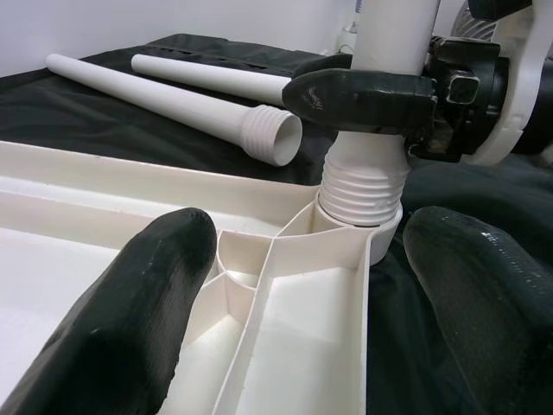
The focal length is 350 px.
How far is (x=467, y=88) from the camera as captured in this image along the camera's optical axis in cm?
13.8

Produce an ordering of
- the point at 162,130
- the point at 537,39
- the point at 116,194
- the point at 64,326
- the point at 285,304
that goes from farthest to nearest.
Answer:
the point at 162,130, the point at 116,194, the point at 285,304, the point at 537,39, the point at 64,326

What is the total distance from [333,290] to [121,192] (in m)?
0.17

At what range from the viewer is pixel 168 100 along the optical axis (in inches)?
14.61

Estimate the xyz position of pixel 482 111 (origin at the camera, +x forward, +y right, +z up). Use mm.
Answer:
(143, 83, 39)

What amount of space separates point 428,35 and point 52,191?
0.27 metres

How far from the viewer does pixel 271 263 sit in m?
0.20

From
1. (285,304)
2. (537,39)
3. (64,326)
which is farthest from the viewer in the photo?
(285,304)

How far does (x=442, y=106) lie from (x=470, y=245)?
0.302 feet

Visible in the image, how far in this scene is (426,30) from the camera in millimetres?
143

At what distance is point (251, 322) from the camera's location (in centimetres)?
17.0

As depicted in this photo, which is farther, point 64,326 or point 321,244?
point 321,244

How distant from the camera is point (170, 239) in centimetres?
7.4

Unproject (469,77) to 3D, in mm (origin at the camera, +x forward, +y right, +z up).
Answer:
(137, 75, 51)

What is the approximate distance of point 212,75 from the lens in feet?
1.41

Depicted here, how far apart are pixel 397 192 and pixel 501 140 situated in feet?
0.19

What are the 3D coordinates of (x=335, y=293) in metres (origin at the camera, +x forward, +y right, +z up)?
(0.195, 0.031, -0.048)

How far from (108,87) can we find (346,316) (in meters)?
0.42

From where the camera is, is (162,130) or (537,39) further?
(162,130)

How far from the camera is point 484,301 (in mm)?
67

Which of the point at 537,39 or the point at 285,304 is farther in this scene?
the point at 285,304

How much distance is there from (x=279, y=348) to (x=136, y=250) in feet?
0.40

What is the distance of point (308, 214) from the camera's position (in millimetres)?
215
